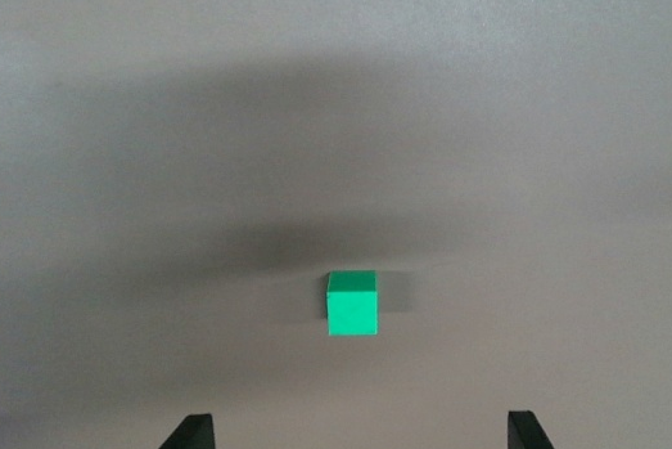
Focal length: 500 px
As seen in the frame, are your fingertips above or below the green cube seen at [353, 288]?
below

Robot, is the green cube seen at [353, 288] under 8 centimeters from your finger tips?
no

